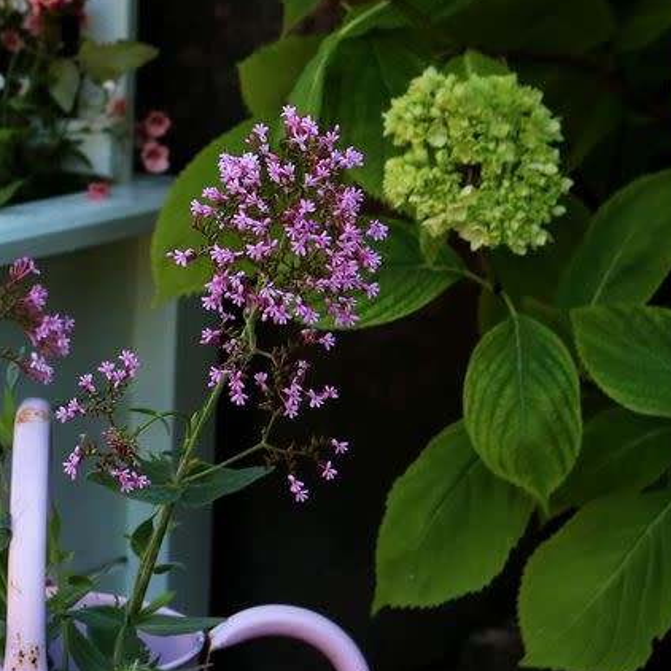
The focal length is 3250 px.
(1) How far off is the watering can top handle at pixel (x=27, y=577) from whoever took this picture (cm)? Digits only.
Solution: 154
(2) Would you say the pink valerian flower cluster at pixel (x=287, y=279) sits under 300 centimeters away from the camera? Return a boolean.
Solution: True
(3) Tell me the depth offset from the spot at pixel (x=511, y=145) to the spot at pixel (x=126, y=223). Give it in cm. Digits only.
Solution: 47
